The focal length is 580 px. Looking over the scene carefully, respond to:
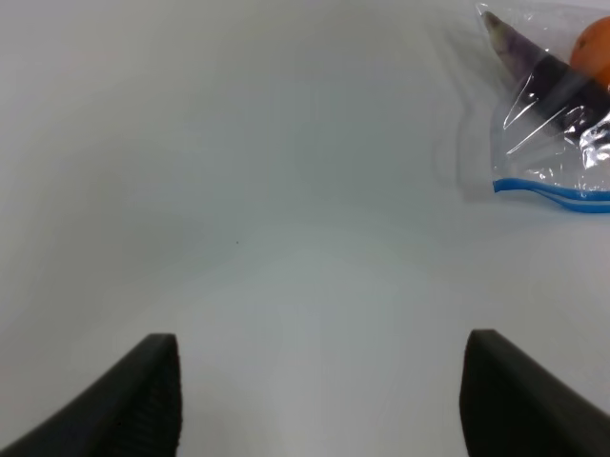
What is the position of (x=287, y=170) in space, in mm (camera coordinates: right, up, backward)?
(-20, 53, -502)

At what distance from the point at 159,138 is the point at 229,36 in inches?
5.96

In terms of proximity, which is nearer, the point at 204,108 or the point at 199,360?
the point at 199,360

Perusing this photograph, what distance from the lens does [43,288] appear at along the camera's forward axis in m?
0.419

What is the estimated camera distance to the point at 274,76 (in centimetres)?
56.5

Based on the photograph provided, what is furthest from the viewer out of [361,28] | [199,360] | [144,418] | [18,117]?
[361,28]

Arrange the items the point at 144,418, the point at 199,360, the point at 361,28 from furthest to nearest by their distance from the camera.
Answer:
the point at 361,28 > the point at 199,360 > the point at 144,418

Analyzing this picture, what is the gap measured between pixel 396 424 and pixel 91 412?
323mm

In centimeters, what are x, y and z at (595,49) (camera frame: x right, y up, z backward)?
(26.9, 17.3, -55.2)

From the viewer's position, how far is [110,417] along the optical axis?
0.087 metres

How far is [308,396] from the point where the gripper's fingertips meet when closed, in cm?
27.8

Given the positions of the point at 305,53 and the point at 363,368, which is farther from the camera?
the point at 305,53

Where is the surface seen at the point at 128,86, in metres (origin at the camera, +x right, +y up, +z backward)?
(-0.168, 0.135, -0.539)

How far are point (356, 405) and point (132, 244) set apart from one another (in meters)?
0.207

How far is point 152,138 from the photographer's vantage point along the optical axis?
1.664 feet

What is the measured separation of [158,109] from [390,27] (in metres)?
0.270

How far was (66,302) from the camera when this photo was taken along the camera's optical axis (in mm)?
414

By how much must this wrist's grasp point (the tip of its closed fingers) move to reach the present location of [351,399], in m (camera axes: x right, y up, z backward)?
(0.024, -0.083, -0.267)

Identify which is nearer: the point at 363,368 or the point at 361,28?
the point at 363,368

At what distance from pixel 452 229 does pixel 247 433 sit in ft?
0.762

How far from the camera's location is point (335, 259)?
0.454 m

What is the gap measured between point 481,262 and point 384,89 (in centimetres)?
20.5

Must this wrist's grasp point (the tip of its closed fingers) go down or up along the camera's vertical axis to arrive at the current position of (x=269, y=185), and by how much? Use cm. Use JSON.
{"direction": "up", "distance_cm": 7.0}

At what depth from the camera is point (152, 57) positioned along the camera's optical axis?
563 millimetres

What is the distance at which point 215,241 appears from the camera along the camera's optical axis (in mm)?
455

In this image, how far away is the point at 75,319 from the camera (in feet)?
1.336

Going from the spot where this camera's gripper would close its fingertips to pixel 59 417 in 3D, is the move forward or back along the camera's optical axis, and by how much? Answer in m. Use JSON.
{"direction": "back", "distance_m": 0.036}
